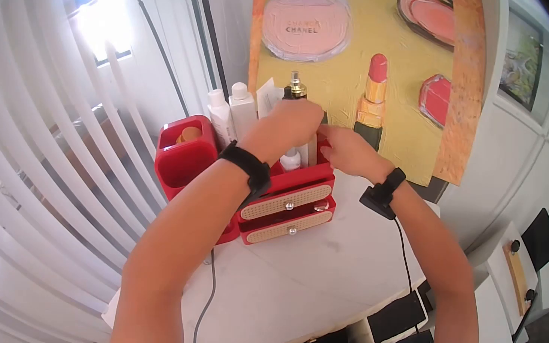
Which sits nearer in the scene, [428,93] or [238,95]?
[238,95]

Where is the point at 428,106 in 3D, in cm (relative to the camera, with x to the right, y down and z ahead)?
(57.0, -25.6, 68.2)

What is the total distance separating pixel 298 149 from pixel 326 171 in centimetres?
7.8

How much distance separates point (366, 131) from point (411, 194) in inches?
22.91

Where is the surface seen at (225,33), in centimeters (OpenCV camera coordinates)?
(-22.9, -72.9, 102.4)

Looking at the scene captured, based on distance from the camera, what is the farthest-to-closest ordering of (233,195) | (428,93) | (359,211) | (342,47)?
(342,47)
(428,93)
(359,211)
(233,195)

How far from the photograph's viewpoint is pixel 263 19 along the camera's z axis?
33.89 inches

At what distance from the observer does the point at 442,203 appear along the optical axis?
916 millimetres

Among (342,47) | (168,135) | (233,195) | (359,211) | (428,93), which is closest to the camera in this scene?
(233,195)

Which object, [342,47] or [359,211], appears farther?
[342,47]

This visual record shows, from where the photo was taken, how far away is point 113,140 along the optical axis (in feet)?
2.129

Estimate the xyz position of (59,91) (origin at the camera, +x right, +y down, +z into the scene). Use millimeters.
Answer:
(-611, -270, 418)

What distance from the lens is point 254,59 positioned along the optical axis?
94.5 centimetres

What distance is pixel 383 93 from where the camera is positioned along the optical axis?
0.755 m

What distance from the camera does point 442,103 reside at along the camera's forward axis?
2.174ft

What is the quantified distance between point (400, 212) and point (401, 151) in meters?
0.571

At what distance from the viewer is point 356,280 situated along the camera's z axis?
446 mm

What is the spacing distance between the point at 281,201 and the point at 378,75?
2.091 feet

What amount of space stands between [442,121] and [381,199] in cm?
63.2

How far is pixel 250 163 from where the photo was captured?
262mm

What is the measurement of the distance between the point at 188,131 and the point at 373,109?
665 mm

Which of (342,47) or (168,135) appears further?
(342,47)

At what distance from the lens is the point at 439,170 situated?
2.477 ft
